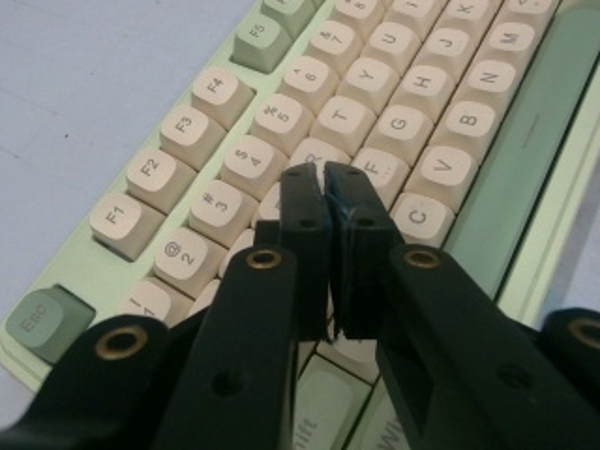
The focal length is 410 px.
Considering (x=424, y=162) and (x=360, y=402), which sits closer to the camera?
(x=360, y=402)

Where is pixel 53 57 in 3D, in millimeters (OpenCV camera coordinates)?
(-146, -99, 237)

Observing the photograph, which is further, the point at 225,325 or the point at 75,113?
the point at 75,113

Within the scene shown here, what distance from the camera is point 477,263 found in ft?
0.363

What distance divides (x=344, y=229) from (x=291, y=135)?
2.42 inches

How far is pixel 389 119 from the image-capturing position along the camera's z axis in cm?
13.3

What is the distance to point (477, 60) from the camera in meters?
0.141

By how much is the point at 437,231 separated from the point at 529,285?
0.095 ft

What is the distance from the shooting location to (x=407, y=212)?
4.68 inches

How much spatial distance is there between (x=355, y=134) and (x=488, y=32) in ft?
0.213

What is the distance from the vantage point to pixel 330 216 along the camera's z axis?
0.311ft

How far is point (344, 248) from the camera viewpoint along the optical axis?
0.276 ft

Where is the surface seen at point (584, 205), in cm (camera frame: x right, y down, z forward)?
(9.8, -0.7, 13.9)

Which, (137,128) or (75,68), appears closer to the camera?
(137,128)

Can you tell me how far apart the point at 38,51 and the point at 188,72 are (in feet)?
0.361

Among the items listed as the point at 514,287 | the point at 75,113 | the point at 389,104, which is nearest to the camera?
the point at 514,287

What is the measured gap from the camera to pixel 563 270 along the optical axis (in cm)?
13.2

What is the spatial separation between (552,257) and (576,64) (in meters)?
0.066

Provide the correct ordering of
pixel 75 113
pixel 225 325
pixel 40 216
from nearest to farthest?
pixel 225 325, pixel 40 216, pixel 75 113

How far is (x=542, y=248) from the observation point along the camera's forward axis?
0.380 feet

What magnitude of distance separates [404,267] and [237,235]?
0.213 feet

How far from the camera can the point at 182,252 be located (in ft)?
0.401

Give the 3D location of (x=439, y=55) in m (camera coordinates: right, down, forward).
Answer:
(0.048, -0.059, 0.141)
